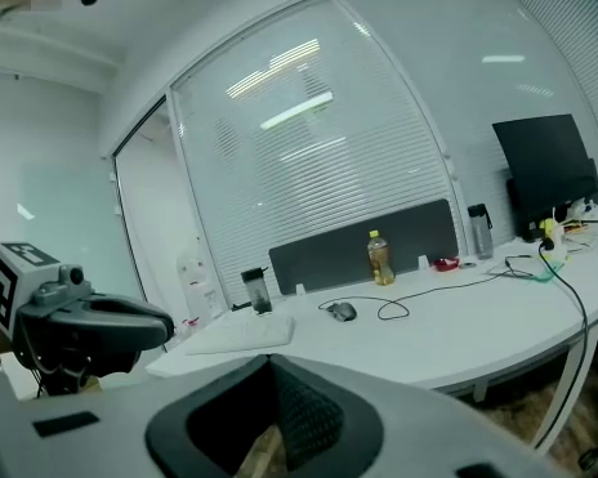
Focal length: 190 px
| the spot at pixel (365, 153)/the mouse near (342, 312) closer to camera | the mouse near (342, 312) |
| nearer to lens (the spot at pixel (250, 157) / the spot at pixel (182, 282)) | the spot at pixel (250, 157) |
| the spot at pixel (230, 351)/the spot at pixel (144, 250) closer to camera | the spot at pixel (230, 351) |
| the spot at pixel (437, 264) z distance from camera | 70 centimeters |
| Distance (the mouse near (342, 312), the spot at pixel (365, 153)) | 67 centimeters |
